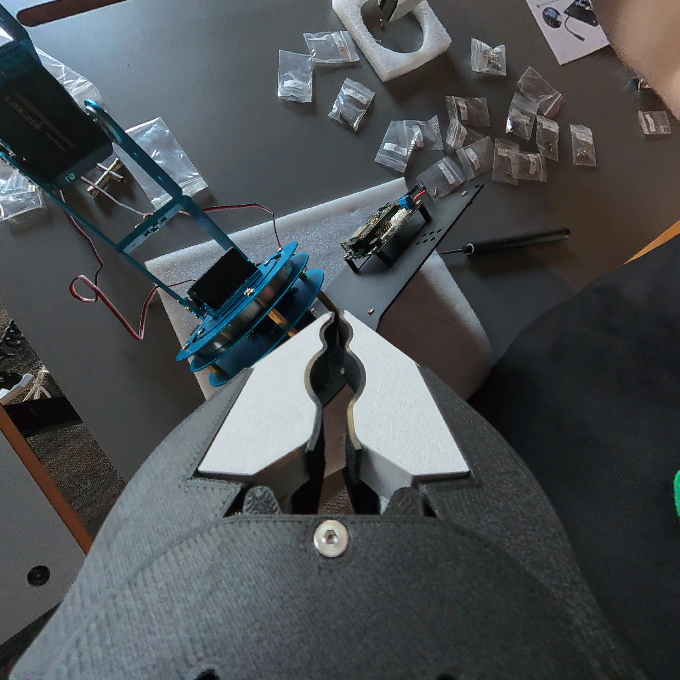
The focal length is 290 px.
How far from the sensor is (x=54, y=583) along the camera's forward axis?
1.722ft

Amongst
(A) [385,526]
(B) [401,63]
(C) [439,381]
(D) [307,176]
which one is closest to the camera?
(A) [385,526]

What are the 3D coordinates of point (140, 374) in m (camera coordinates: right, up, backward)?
(-0.198, -0.034, -0.283)

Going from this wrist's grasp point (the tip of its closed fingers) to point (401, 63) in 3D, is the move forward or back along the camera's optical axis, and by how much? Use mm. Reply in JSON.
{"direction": "forward", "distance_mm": 211}

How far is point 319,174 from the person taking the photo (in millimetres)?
341

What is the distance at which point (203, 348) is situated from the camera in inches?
6.81

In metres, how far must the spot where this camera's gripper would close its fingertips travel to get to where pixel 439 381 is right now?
0.08

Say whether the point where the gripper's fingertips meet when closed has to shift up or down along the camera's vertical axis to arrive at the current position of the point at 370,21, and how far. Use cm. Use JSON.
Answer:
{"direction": "up", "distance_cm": 40.4}

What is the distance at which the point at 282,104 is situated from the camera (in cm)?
34.0

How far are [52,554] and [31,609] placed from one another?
93 mm

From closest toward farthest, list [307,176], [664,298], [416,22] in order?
[664,298] → [307,176] → [416,22]

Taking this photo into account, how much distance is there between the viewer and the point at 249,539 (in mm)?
50

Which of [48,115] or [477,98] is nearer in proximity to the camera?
[48,115]

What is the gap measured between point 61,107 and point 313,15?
1.207 feet

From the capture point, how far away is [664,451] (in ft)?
0.56

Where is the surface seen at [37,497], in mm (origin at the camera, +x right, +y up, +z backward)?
(-566, -294, -533)

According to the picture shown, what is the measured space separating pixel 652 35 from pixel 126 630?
43.8 centimetres

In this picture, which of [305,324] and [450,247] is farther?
[450,247]

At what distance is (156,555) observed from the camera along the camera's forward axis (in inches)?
1.92

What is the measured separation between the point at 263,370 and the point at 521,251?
1.389ft

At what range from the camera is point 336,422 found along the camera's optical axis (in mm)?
315

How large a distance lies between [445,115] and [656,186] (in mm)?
369

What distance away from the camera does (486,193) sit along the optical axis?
1.271 feet

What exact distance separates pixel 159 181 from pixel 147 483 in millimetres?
196

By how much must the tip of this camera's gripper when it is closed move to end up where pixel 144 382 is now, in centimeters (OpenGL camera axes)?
(-19.4, -5.6, -13.1)

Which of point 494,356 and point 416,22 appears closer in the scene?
point 494,356

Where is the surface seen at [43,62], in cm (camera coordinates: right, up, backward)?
(-29.3, 27.4, -28.2)
